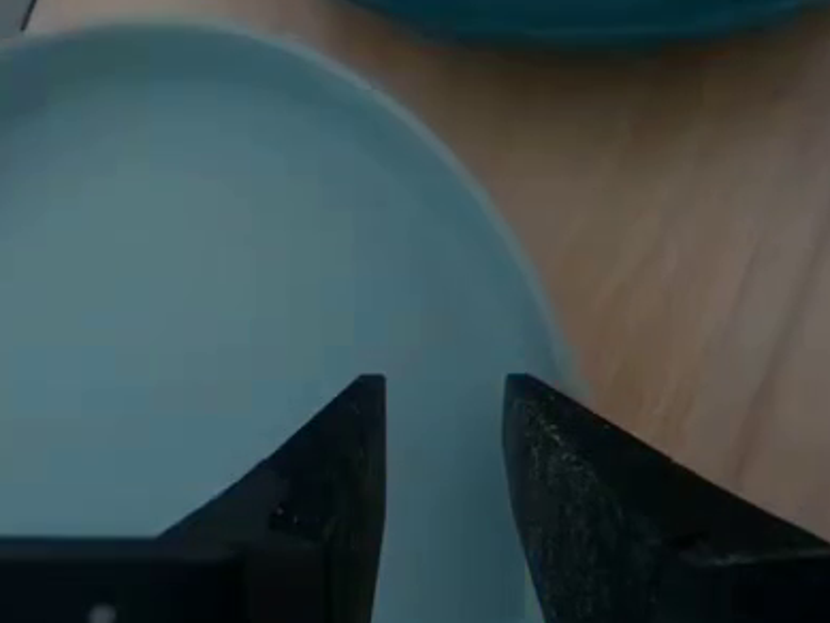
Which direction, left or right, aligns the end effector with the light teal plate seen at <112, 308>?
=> left
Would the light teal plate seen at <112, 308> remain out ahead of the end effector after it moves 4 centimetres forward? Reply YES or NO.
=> YES
